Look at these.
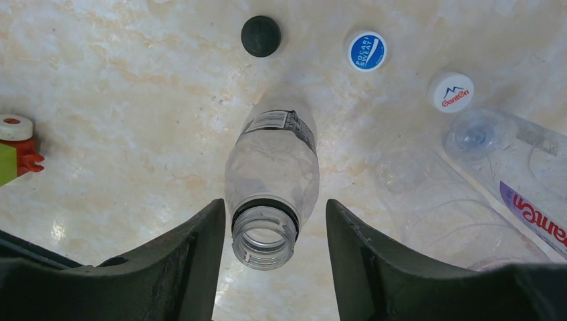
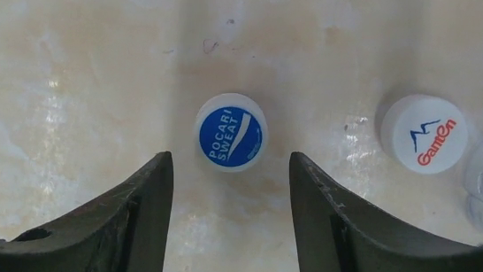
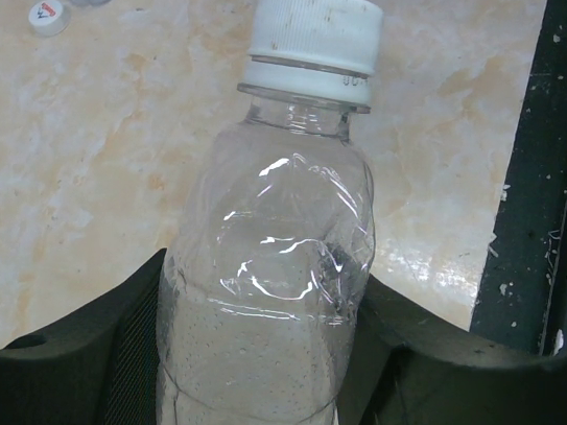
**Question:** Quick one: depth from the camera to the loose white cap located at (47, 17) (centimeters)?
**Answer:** 37.7 cm

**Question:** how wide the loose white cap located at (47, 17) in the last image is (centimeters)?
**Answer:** 3.3 cm

